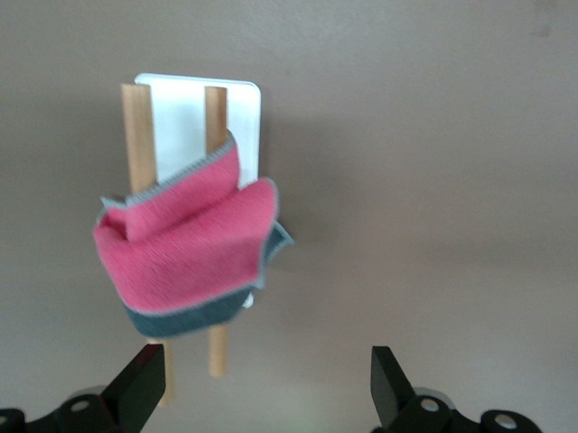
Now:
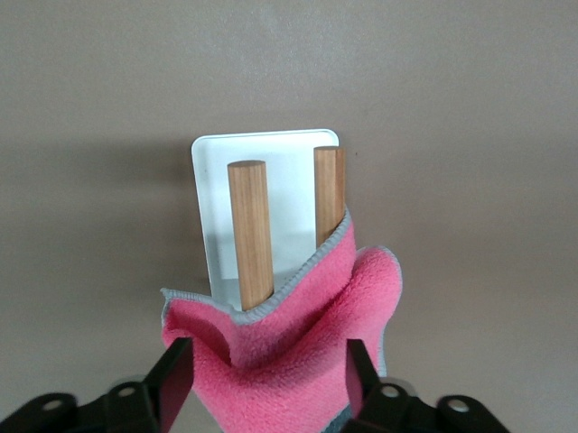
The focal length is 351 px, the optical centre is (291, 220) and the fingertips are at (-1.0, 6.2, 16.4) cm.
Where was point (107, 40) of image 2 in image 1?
out of view
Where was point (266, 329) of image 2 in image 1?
[145, 210]
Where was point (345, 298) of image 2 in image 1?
[220, 205]
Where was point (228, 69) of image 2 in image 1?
[171, 18]
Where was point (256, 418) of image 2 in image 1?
[133, 274]
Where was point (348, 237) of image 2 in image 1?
[226, 159]
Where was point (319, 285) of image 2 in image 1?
[198, 191]
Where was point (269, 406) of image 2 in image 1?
[143, 268]
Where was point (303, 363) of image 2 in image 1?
[173, 241]
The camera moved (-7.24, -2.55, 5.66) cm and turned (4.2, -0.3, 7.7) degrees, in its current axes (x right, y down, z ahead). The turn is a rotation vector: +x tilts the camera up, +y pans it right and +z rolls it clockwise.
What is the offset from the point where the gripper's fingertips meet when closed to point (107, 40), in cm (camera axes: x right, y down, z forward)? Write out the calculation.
Same point in image 1: out of view, so can't triangulate
Depth ≈ 21.9 cm
Right of the camera ≈ -11.7 cm
Down from the camera ≈ -11.4 cm
Offset = (right, down, depth) - fingertips = (-11.7, -11.4, 21.9) - (-1.0, 6.2, 16.4) = (-10.7, -17.6, 5.5) cm
If I closed now, would that point be between the fingertips? no
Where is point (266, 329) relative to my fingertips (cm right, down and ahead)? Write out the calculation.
Same point in image 1: (145, 210)
Lens distortion: small
Without the rotation = (145, 210) rotated by (-4.2, 0.3, -7.7) degrees = (148, 255)
Disparity in x = 148 - 266 = -118 px
Pixels from centre = 148 - 291 = -143 px
Depth = (focal length · move right - pixels from centre · move ahead) / disparity = (351 · (-7.24) - (-143) · 5.66) / (-118) = (-2541.24 - (-809.38)) / (-118) = -1731.86 / (-118) = 14.7 cm
Right of the camera = (x - centre x) · depth / focal length = (266 - 291) · 14.7 / 351 = -1.0 cm
Down from the camera = (y - centre y) · depth / focal length = (329 - 220) · 14.7 / 351 = 4.6 cm
Offset = (right, down, depth) - fingertips = (-1.0, 4.6, 14.7) - (-1.0, 6.2, 16.4) = (0.0, -1.6, -1.7) cm
If I closed now, would that point be between the fingertips? maybe
